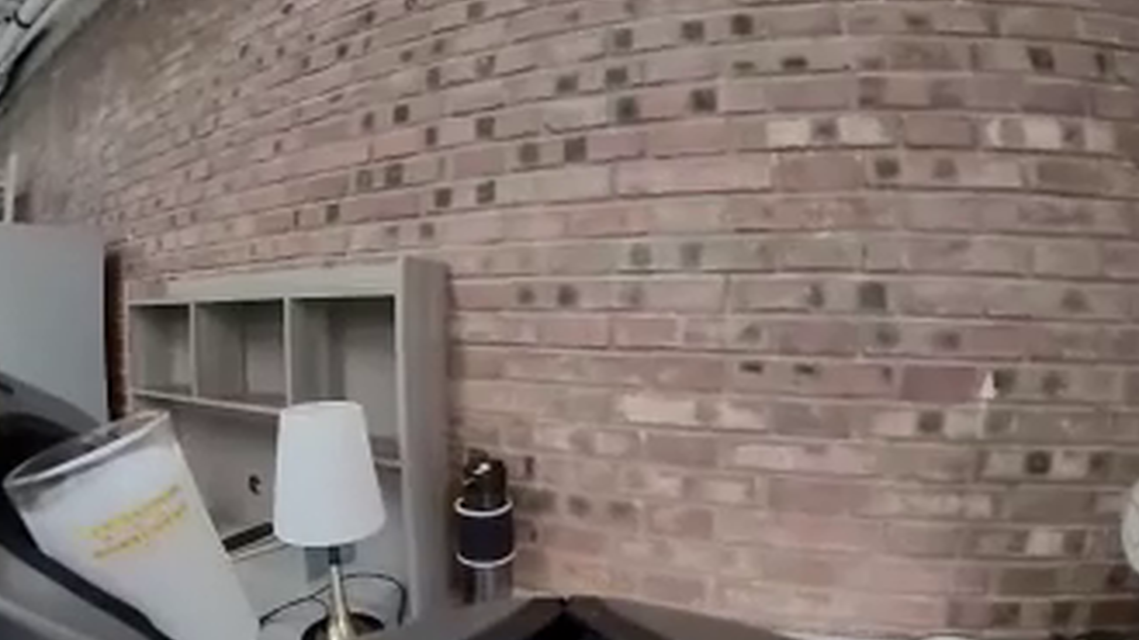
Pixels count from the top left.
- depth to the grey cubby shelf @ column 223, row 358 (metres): 1.027
